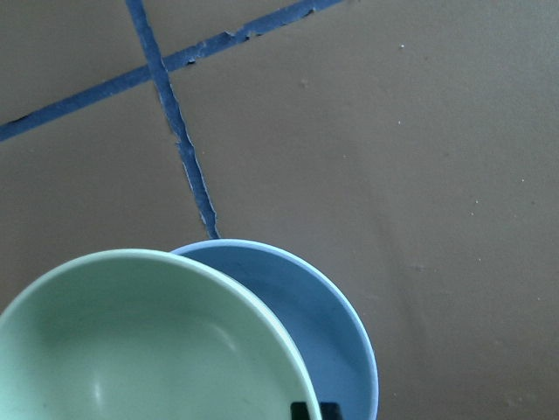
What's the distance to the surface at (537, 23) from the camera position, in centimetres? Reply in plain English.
The estimated depth of the surface at (537, 23) from the camera is 22.4cm.

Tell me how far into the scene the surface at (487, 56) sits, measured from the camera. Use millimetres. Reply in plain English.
The camera is separated from the surface at (487, 56) by 227mm.

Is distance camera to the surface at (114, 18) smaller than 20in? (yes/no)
Yes

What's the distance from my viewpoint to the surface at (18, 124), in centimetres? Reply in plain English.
The depth of the surface at (18, 124) is 25.8cm.

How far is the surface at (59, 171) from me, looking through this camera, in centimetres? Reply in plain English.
The surface at (59, 171) sits 25.6cm from the camera.

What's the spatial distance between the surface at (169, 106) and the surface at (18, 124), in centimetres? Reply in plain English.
Measured point to point, the surface at (169, 106) and the surface at (18, 124) are 10.1cm apart.

